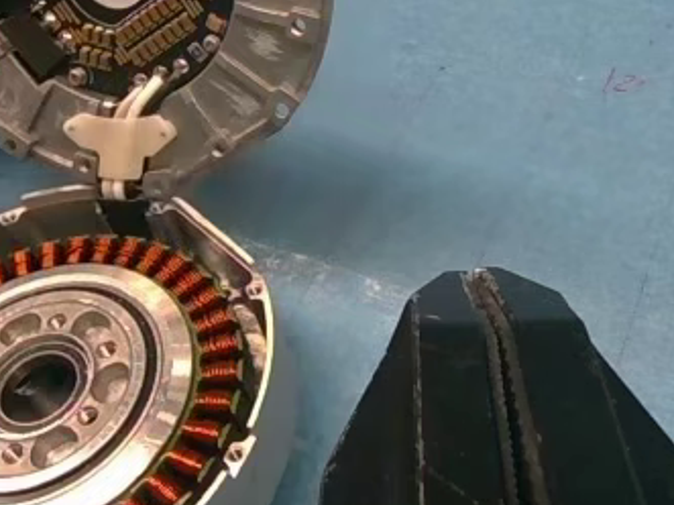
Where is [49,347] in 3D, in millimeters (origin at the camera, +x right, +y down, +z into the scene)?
(-57, 19, 163)

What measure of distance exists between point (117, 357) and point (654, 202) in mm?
130

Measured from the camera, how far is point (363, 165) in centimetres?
21.6

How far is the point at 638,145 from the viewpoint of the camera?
20.5 centimetres

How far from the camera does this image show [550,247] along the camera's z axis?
0.628ft

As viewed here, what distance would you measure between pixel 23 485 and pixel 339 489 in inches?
3.75

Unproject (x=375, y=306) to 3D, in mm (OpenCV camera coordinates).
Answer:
(9, 12, 189)

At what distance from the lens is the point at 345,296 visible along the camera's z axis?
19.2 cm

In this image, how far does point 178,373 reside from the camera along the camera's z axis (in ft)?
0.505

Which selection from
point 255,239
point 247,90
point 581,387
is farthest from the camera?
point 255,239

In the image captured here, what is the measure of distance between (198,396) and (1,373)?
0.041m

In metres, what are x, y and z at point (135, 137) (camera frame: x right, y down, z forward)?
(-0.042, -0.024, 0.170)

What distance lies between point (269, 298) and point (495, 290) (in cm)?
7.2

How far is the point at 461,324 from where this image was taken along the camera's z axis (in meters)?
0.081

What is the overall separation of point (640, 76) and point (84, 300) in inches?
6.20

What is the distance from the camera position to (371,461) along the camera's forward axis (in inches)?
2.71

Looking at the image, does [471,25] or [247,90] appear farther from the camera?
[471,25]

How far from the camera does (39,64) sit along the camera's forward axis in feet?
0.567

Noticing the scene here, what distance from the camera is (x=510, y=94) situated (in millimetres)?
223

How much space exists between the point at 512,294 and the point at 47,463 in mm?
100

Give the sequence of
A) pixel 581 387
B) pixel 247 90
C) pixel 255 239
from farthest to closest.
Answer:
pixel 255 239
pixel 247 90
pixel 581 387

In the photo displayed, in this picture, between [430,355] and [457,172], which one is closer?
[430,355]

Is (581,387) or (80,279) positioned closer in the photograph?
(581,387)
